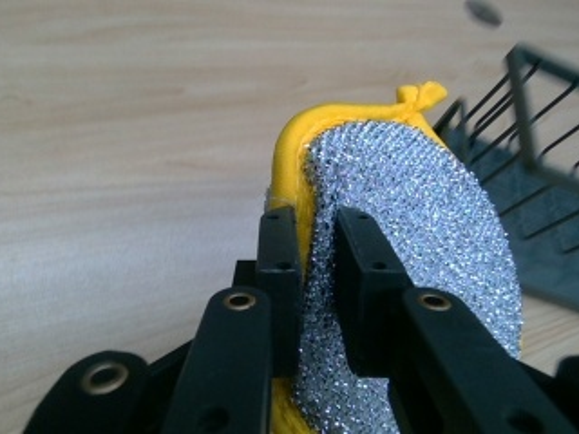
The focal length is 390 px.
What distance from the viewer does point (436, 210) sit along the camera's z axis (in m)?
0.126

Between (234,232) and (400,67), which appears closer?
(234,232)

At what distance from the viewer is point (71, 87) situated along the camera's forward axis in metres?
0.243

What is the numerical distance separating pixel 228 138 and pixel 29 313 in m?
0.152

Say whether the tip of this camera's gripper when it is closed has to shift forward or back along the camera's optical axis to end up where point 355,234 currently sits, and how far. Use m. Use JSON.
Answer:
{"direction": "back", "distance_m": 0.022}

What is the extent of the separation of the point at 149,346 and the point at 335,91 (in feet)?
0.766

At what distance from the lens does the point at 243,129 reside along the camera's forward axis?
269 millimetres

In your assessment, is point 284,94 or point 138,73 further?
point 284,94

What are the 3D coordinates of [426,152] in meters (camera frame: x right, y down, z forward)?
(0.046, -0.022, 0.135)

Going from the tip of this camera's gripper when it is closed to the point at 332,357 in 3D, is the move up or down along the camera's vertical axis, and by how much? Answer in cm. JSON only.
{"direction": "down", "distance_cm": 2.6}

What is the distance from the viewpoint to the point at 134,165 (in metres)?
0.230

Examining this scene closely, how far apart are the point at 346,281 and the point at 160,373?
44 millimetres

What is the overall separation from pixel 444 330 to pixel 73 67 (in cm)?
27.6

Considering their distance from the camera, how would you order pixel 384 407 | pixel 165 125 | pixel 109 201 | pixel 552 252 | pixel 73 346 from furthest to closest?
pixel 552 252, pixel 165 125, pixel 109 201, pixel 73 346, pixel 384 407

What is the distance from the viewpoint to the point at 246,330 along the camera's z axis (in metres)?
0.063

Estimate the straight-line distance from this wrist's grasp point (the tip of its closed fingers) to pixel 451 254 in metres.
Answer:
0.045

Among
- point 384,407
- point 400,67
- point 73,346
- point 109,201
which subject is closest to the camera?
point 384,407

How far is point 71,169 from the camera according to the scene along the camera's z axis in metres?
0.218

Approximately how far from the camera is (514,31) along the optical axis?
1.516ft

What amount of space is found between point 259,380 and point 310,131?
99 millimetres

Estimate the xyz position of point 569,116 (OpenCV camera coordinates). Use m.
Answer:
(0.286, -0.103, 0.410)

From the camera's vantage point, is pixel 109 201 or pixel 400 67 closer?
pixel 109 201

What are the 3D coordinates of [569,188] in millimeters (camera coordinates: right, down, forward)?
(130, -13, 186)

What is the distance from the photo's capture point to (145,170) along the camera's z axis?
23.1 cm

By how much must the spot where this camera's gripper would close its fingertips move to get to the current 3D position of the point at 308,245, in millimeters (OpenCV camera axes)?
(0, 0, -4)

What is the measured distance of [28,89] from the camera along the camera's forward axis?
0.233 metres
